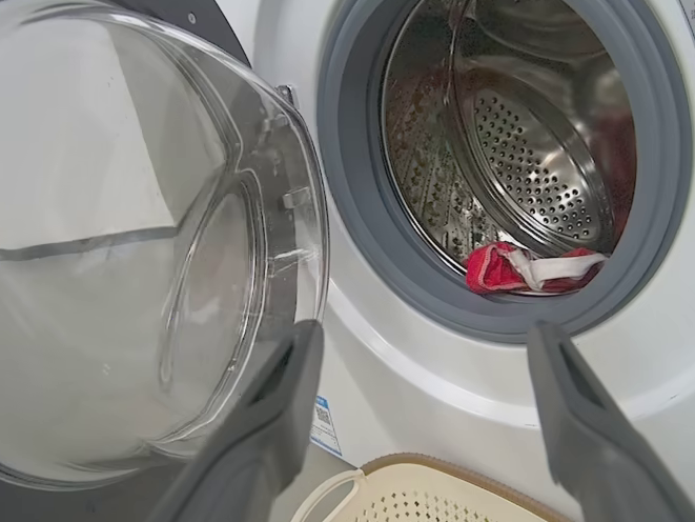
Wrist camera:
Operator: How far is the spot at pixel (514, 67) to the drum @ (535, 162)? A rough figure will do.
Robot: My estimate is 14 centimetres.
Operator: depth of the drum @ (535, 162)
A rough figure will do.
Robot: I'd say 78 centimetres.
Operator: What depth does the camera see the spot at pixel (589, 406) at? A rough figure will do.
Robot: Somewhere near 8 centimetres.
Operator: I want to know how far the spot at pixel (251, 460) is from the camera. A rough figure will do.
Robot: 8 centimetres from the camera.
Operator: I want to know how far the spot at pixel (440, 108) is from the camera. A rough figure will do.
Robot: Estimated at 82 centimetres.
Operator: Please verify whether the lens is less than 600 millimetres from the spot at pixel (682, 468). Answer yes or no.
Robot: yes
